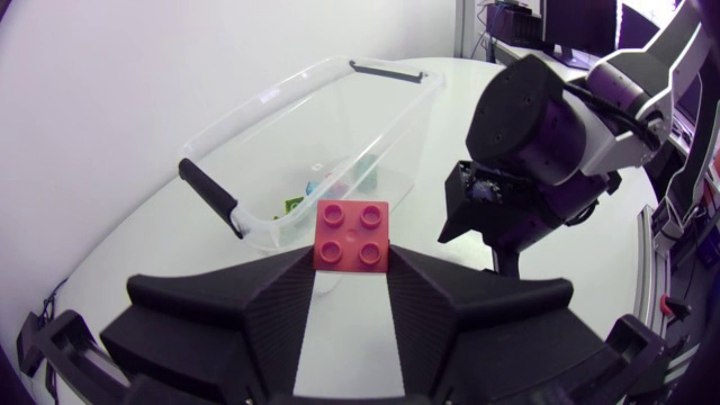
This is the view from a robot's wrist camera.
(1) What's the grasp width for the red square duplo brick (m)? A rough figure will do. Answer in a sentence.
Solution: It's about 0.03 meters across.
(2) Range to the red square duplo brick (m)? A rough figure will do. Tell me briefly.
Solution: Close to 0.10 meters.
